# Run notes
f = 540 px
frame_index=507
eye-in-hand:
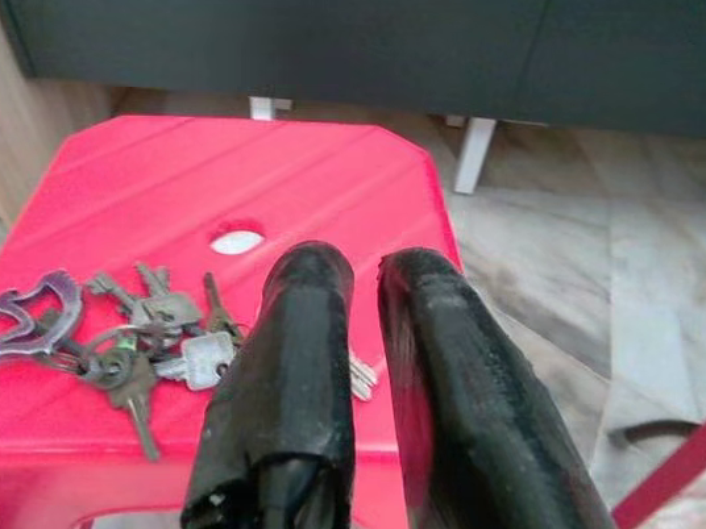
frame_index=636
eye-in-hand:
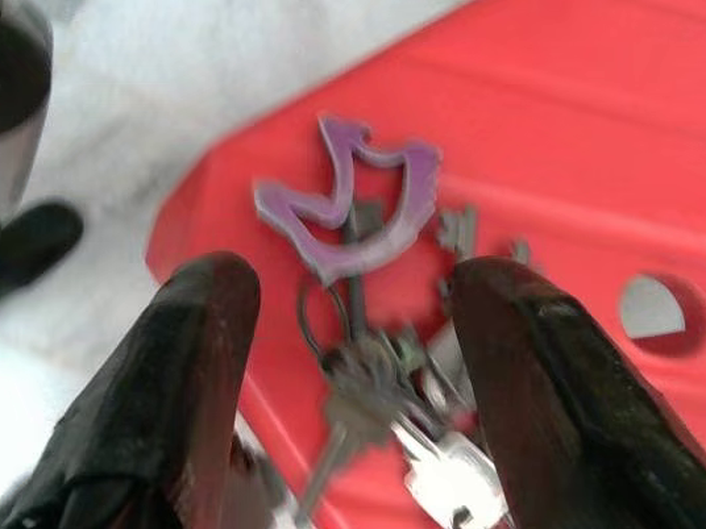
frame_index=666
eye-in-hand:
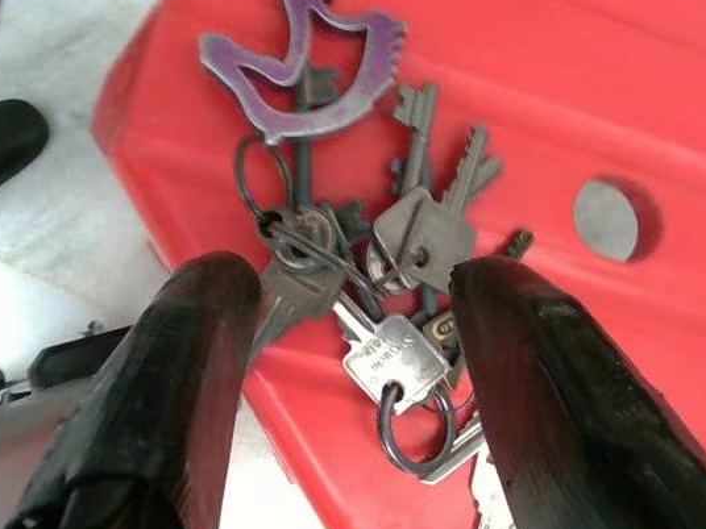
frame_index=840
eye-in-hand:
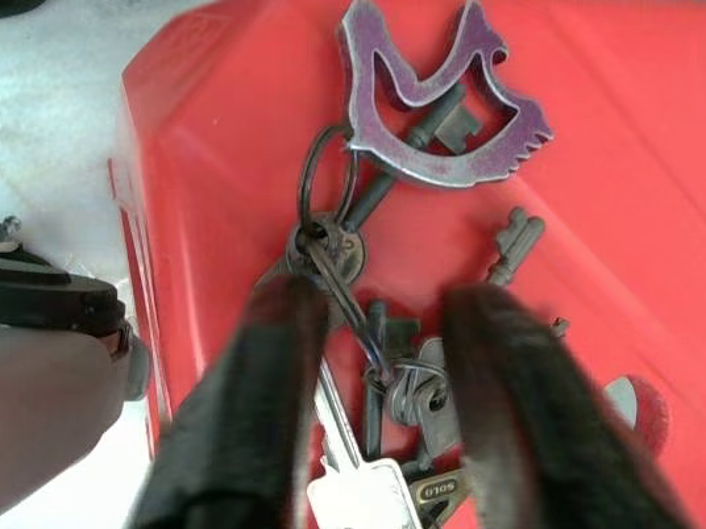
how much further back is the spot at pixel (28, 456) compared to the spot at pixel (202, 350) Approximately 8 centimeters.
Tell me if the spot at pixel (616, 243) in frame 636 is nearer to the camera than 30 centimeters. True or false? True.
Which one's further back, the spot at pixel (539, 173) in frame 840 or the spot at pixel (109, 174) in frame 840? The spot at pixel (109, 174) in frame 840.
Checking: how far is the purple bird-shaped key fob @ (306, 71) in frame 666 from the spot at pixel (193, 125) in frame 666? Approximately 3 centimeters.
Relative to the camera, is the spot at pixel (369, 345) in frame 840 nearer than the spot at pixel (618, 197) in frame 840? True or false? True.
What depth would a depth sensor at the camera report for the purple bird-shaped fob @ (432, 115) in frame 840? Approximately 11 centimeters.
